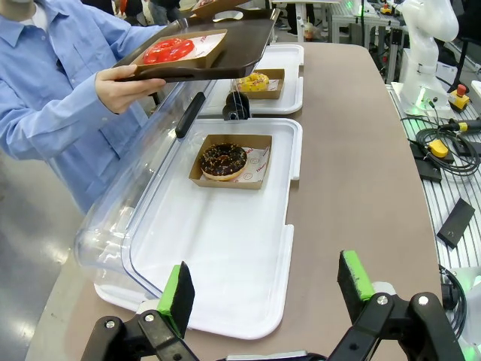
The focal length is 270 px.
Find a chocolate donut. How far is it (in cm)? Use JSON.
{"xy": [222, 161], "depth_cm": 52.4}
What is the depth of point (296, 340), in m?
0.319
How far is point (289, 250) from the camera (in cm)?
38.6
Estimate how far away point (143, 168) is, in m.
0.306
